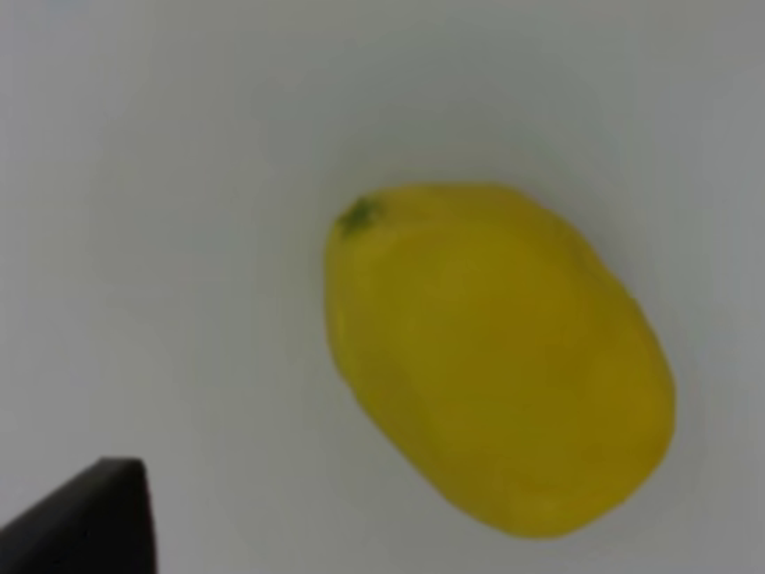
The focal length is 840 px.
how far forward along the gripper's axis is the yellow lemon relative to the finger tips
(in inches) A rough figure will do.
In the pointing direction, the distance still to close between the jaws and the yellow lemon is 2 inches.
